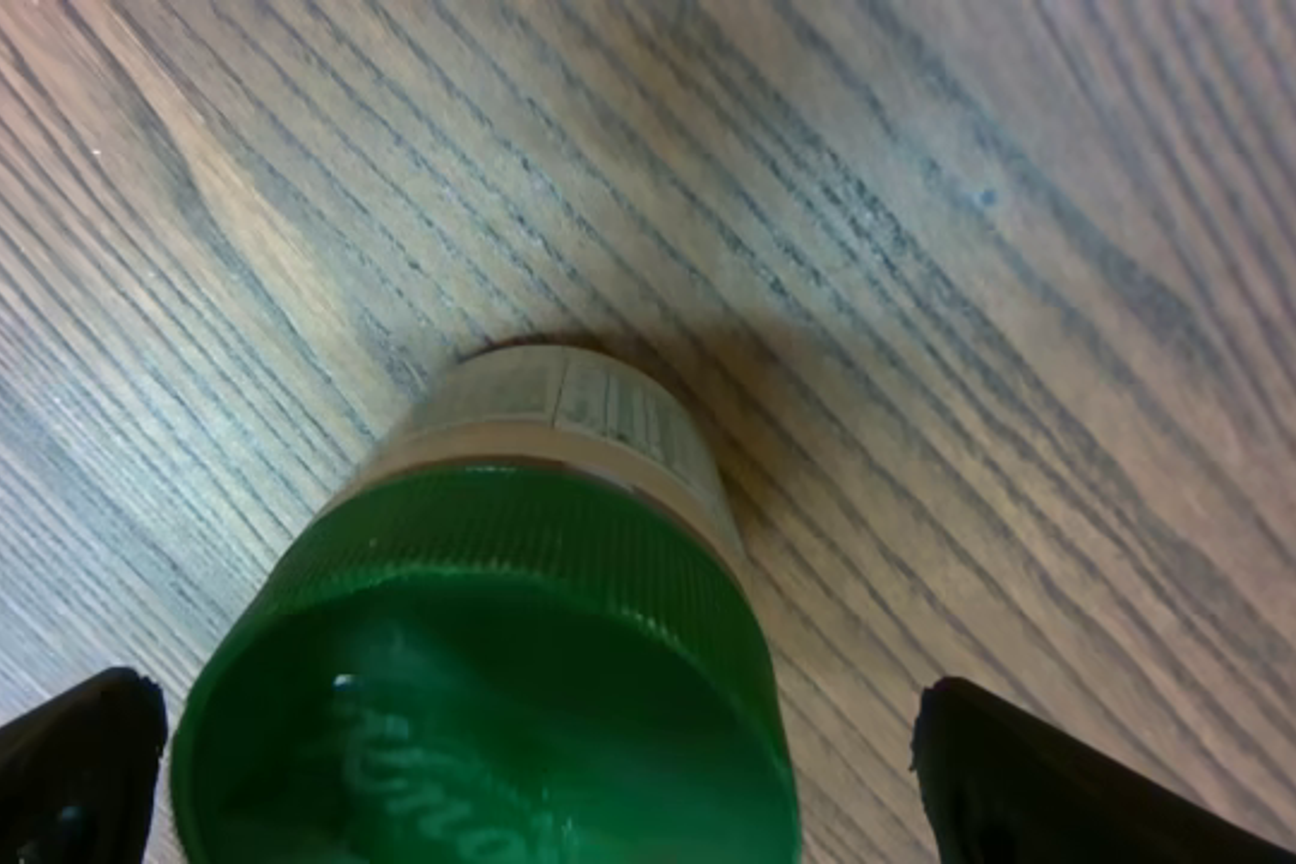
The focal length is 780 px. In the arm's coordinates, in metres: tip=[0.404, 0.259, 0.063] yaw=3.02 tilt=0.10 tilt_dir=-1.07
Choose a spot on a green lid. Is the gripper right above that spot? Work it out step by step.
Green lid: pixel (483, 694)
Where the gripper would land: (553, 714)
Error right in the image ≈ -0.005 m
Error up in the image ≈ 0.018 m
Image right, in the arm's axes = (cos(yaw), sin(yaw)) = (cos(3.02), sin(3.02)) = (-0.993, 0.121)
Image up, in the arm's axes = (-sin(yaw), cos(yaw)) = (-0.121, -0.993)
Move = error right × image right + error up × image up = -0.005 × (-0.993, 0.121) + 0.018 × (-0.121, -0.993) = (0.003, -0.018) m
New position = tip + move = (0.404, 0.259) + (0.003, -0.018) = (0.407, 0.241) m
Length of the move = √(0.003² + (-0.018)²) = 0.018 m
Lined up (within 0.02 m)? 0.018 < 0.02, so yes
